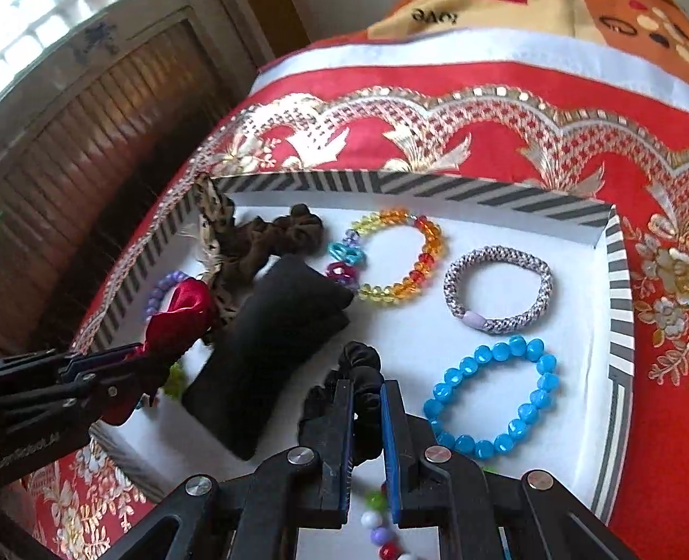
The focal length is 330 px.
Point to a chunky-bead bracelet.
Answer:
[491,399]

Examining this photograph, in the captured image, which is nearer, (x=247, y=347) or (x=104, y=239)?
(x=247, y=347)

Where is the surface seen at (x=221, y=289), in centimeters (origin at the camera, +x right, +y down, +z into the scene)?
(-8.0, 0.5, 20.4)

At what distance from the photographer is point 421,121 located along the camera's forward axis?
0.802ft

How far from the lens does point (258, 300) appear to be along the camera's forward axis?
0.170m

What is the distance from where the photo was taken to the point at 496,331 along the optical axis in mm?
152

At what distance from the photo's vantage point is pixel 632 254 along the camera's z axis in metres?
0.151

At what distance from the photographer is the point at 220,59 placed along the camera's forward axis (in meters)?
0.500

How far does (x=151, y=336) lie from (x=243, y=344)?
0.050 metres

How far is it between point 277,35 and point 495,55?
54.2cm

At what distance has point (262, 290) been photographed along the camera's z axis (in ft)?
0.568

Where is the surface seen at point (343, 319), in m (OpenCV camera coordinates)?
(-0.001, 0.021, 0.174)

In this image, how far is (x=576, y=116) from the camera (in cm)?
18.9

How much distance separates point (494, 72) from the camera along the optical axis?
0.742 ft

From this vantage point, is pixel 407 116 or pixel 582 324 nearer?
pixel 582 324

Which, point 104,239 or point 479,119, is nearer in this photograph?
point 479,119

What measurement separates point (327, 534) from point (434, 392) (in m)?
0.088

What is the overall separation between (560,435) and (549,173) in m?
0.179
